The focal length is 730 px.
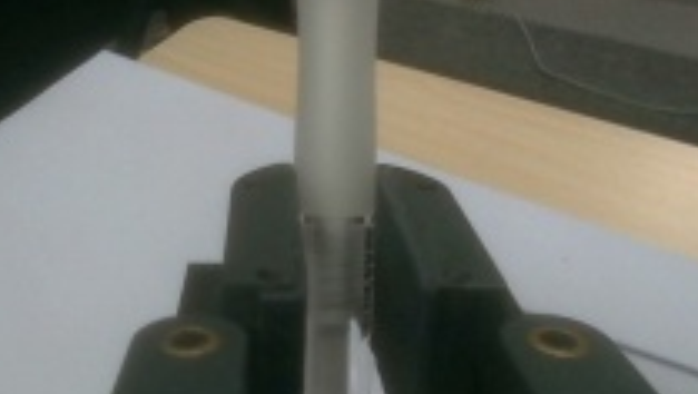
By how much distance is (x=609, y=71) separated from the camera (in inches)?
61.28

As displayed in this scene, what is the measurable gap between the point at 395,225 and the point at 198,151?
0.337 m

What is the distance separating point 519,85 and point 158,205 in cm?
127.5

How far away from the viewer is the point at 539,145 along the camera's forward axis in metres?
0.419

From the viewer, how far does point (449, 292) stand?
0.072 meters

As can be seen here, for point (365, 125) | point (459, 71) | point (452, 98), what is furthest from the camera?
point (459, 71)

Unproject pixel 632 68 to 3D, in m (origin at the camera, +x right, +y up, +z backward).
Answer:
(0.579, 0.266, -1.556)

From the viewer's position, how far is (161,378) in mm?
60

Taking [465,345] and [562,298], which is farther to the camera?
[562,298]

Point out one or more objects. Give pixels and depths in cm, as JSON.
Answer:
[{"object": "pen", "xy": [332, 108], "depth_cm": 8.4}]

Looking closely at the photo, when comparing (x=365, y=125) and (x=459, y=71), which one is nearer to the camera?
(x=365, y=125)

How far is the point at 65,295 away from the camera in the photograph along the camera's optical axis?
0.338m

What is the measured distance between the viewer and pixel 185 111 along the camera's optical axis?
437 millimetres

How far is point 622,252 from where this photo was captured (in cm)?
33.2

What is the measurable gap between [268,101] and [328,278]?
38.8 cm

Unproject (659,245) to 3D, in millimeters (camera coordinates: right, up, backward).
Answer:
(144, -22, -358)

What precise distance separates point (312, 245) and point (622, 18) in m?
1.759

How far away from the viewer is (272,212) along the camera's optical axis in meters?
0.085
